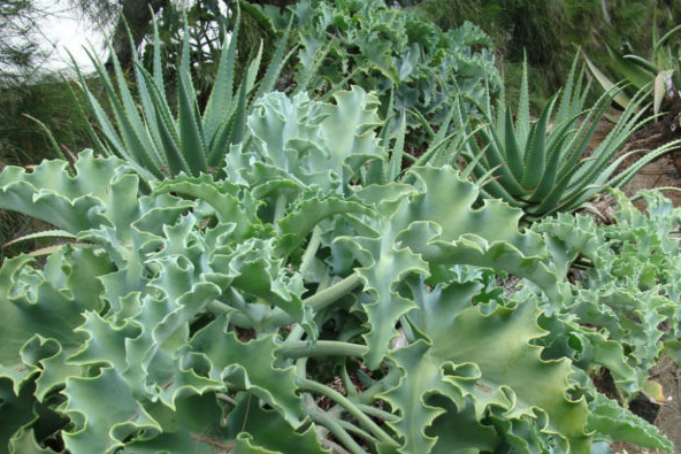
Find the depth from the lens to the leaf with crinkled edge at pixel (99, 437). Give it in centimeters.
roughly 145.0 centimeters
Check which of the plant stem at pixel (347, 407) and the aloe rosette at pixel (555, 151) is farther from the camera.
the aloe rosette
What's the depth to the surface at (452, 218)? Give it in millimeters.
roughly 1703 millimeters
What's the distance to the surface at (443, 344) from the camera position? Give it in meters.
roughly 1.621 meters
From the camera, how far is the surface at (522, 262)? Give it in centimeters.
roughly 166.7 centimeters
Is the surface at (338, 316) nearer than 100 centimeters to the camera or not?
no
